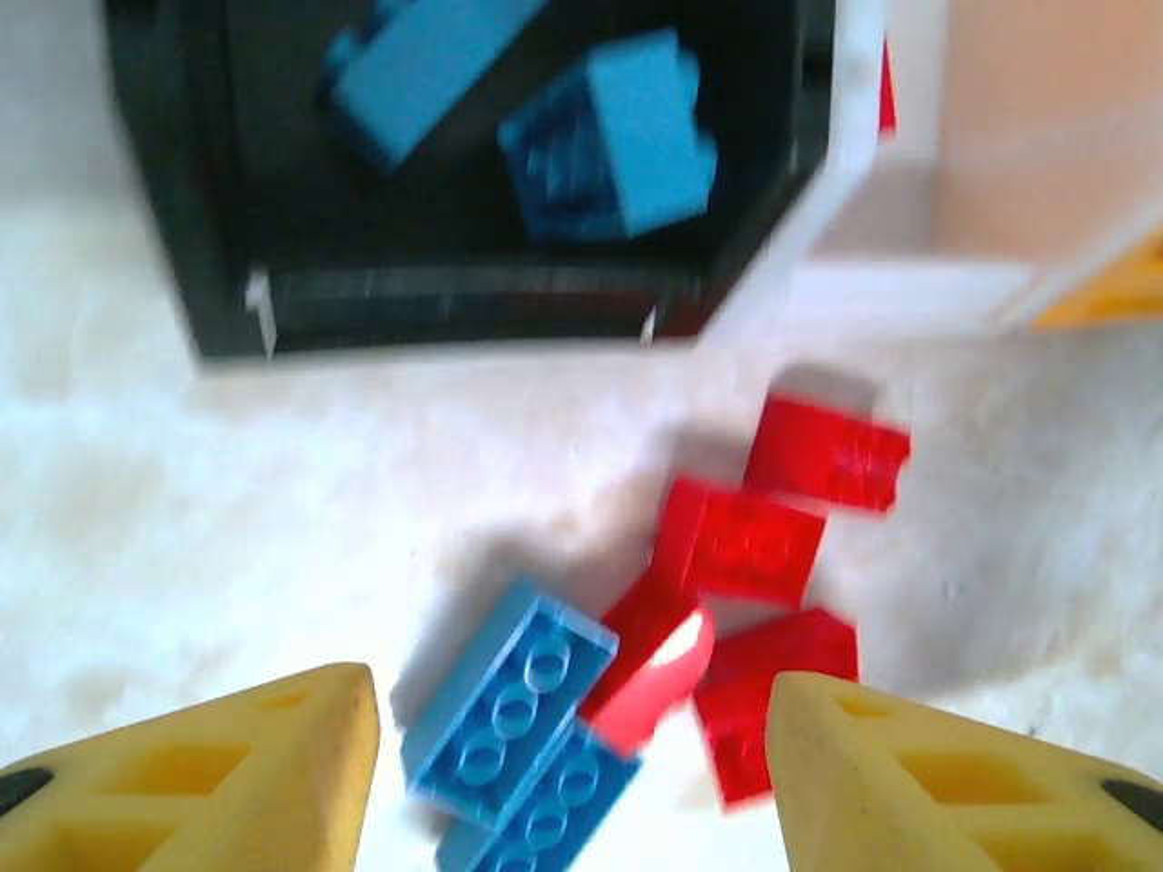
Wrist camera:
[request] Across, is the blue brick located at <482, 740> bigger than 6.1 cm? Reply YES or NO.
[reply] NO
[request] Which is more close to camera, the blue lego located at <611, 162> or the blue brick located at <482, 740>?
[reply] the blue lego
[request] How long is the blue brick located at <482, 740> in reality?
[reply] 6.6 cm
